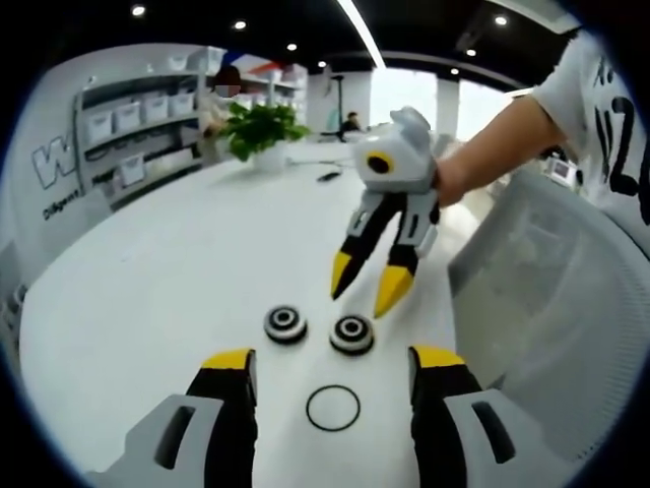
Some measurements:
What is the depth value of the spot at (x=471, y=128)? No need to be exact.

Measured from the camera, the spot at (x=471, y=128) is 141in away.

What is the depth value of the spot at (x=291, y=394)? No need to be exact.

Measured from the camera, the spot at (x=291, y=394) is 6in away.

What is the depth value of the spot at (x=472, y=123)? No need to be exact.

Measured from the camera, the spot at (x=472, y=123) is 138in away.

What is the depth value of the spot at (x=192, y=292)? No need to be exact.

Measured from the camera, the spot at (x=192, y=292) is 10in away.

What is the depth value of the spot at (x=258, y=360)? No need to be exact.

Measured from the camera, the spot at (x=258, y=360) is 7in away.

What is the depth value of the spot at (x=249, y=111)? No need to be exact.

Measured from the camera, the spot at (x=249, y=111) is 26in away.

